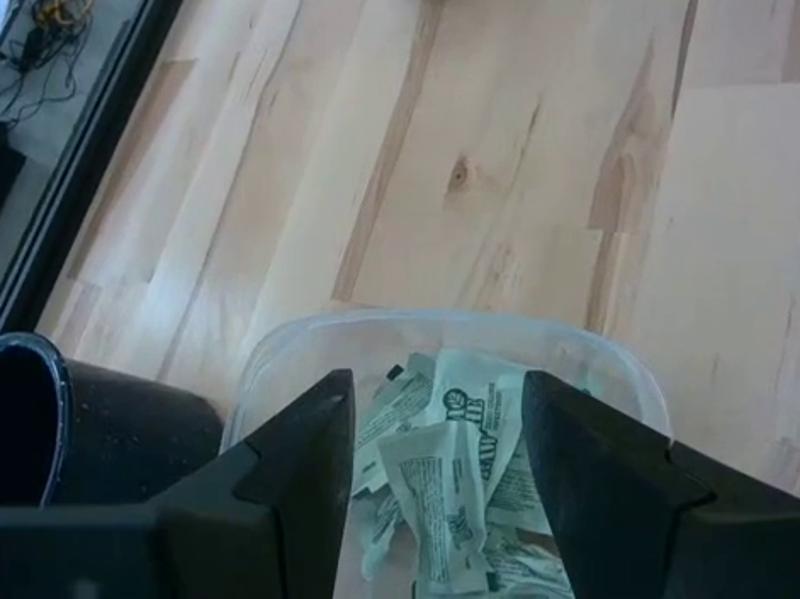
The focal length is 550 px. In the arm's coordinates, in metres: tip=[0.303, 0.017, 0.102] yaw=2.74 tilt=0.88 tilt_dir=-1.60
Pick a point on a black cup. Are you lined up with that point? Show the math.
Black cup: at (29, 421)
Where the gripper would land if lowered straight down: (535, 469)
Gap right in the picture ~ -0.207 m
Gap up in the picture ~ 0.025 m
Picture right, in the arm's axes = (cos(yaw), sin(yaw)) = (cos(2.74), sin(2.74)) = (-0.920, 0.391)
Picture up, in the arm's axes = (-sin(yaw), cos(yaw)) = (-0.391, -0.920)
Move = gap right * picture right + gap up * picture up = -0.207 * (-0.920, 0.391) + 0.025 * (-0.391, -0.920) = (0.181, -0.104) m
Target = tip + move = (0.303, 0.017) + (0.181, -0.104) = (0.484, -0.087) m
Distance to move = sqrt(0.181**2 + (-0.104)**2) = 0.209 m
Lined up (within 0.02 m)? 0.209 >= 0.02, so no
